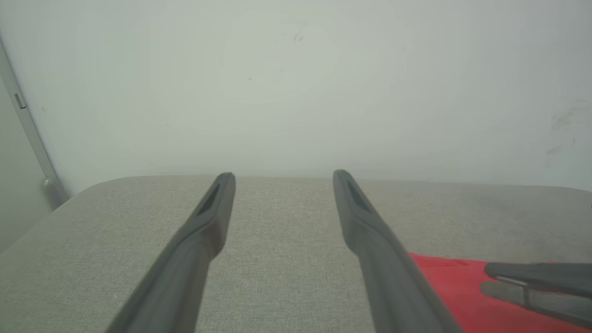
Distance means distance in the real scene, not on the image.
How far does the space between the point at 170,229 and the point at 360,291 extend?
25.9 centimetres

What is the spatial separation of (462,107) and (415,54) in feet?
0.637

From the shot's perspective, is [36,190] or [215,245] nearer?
[215,245]

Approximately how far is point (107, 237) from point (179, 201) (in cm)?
10.8

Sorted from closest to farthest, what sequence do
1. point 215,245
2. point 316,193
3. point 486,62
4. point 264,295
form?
1. point 215,245
2. point 264,295
3. point 316,193
4. point 486,62

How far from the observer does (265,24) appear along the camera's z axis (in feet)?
1.712

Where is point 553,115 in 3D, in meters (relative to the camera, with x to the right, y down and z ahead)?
(0.692, -0.135, 0.636)

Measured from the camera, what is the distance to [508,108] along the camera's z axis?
62.4 centimetres

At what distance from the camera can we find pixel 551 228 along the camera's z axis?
1.242 feet

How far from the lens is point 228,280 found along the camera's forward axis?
10.90 inches

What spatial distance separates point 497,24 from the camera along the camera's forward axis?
53.0cm

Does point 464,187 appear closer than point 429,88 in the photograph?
Yes

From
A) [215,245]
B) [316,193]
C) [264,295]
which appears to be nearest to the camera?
[215,245]

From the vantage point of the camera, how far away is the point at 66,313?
0.237 metres

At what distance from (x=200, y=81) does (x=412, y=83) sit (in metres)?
0.503

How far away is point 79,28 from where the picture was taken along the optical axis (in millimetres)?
515

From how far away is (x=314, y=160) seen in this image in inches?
26.55

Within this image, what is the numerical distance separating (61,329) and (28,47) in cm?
65.6

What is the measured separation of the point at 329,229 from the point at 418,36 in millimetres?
475

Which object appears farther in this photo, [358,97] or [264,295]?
[358,97]

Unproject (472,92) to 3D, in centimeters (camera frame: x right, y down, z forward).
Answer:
(43.6, -18.4, 60.1)

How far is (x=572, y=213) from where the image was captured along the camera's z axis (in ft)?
1.381

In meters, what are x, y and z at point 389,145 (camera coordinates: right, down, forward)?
(0.249, -0.056, 0.661)
